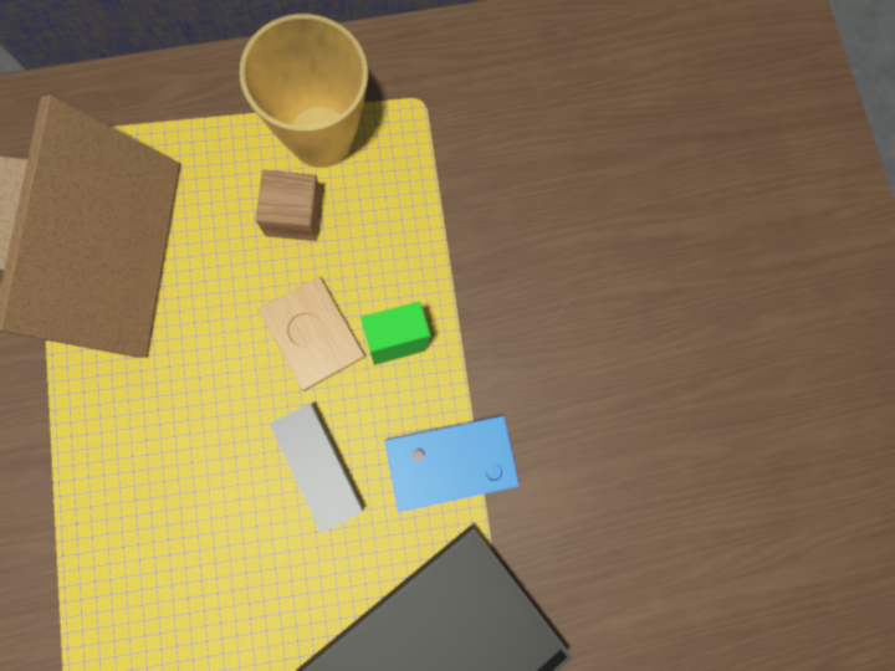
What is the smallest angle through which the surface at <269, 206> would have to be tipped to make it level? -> ~0°
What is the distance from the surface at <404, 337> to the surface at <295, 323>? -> ~10.6 cm
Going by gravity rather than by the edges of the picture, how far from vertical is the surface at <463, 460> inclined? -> ~90°
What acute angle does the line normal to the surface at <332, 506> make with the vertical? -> ~0°
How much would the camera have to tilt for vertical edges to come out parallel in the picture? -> ~80°
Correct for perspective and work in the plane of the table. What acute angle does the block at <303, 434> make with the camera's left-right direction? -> ~63°
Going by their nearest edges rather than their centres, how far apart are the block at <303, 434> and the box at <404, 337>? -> ~5.2 cm
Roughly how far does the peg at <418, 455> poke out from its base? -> ~0.9 cm
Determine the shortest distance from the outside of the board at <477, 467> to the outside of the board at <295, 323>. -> ~6.0 cm
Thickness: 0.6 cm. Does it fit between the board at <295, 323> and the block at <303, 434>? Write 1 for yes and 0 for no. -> 1
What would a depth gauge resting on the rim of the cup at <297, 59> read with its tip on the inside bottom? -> ~8.7 cm
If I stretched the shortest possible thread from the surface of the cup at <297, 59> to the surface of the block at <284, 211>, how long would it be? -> ~1.3 cm
